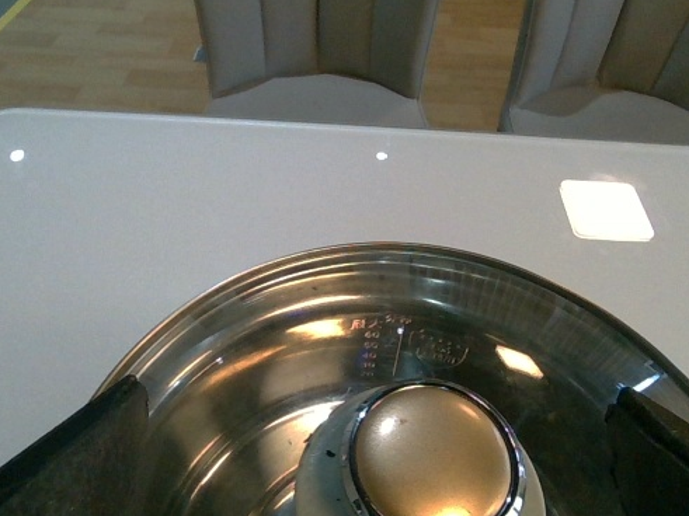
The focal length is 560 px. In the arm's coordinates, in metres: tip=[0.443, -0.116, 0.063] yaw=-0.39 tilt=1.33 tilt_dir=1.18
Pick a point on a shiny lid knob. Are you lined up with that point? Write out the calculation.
Shiny lid knob: at (437, 469)
Where the gripper would land if lowered straight down: (355, 490)
Gap right in the image ≈ 0.019 m
Gap up in the image ≈ 0.004 m
Image right, in the arm's axes = (cos(yaw), sin(yaw)) = (cos(-0.39), sin(-0.39)) = (0.925, -0.380)
Image up, in the arm's axes = (-sin(yaw), cos(yaw)) = (0.380, 0.925)
Move = gap right × image right + gap up × image up = 0.019 × (0.925, -0.380) + 0.004 × (0.380, 0.925) = (0.019, -0.004) m
Target = tip + move = (0.443, -0.116) + (0.019, -0.004) = (0.462, -0.120) m
Length of the move = √(0.019² + (-0.004)²) = 0.019 m
Lined up (within 0.02 m)? 0.019 < 0.02, so yes
